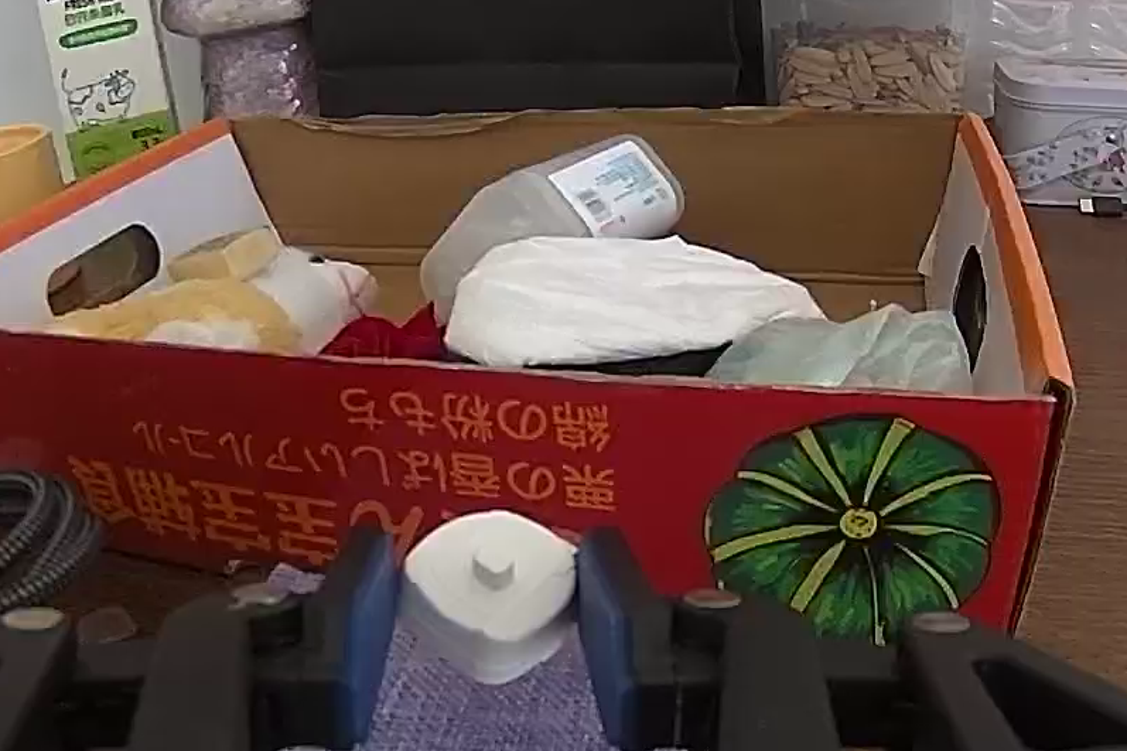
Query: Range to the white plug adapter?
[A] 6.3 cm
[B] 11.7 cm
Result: B
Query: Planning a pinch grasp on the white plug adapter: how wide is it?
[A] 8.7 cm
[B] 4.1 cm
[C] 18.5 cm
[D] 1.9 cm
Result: D
